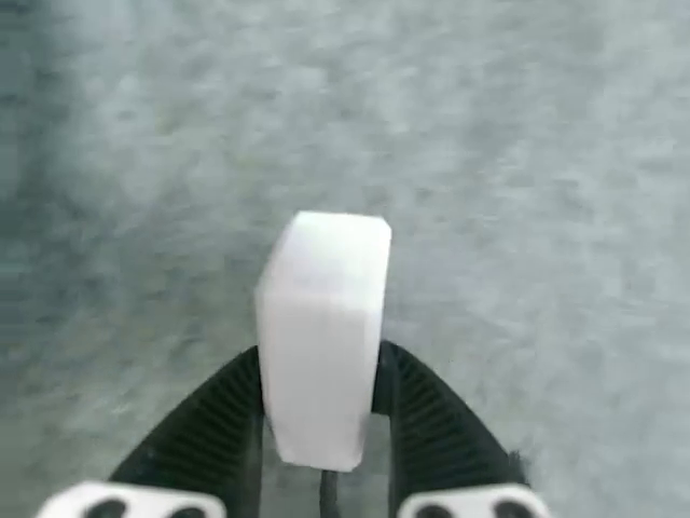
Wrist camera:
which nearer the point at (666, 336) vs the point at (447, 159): point at (447, 159)
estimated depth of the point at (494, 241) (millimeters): 167
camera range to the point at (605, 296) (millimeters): 191
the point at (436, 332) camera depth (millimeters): 164
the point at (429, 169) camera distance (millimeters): 156
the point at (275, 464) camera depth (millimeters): 149
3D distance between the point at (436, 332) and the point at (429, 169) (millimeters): 54
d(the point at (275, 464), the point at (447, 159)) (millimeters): 110
